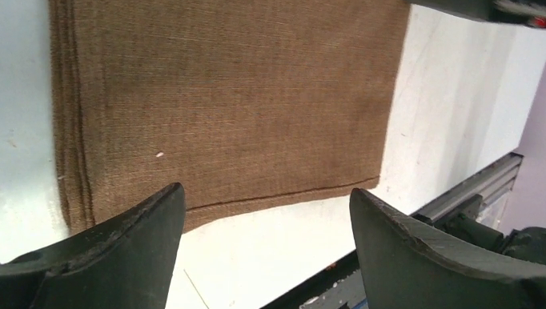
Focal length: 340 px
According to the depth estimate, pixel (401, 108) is 32.3 centimeters from the camera.
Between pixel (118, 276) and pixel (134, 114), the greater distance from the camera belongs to pixel (134, 114).
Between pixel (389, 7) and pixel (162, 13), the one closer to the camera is pixel (162, 13).
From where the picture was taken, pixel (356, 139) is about 28.0 centimeters away.
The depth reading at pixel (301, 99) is 22.5 centimeters.
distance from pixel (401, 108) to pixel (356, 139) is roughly 7.5 centimeters
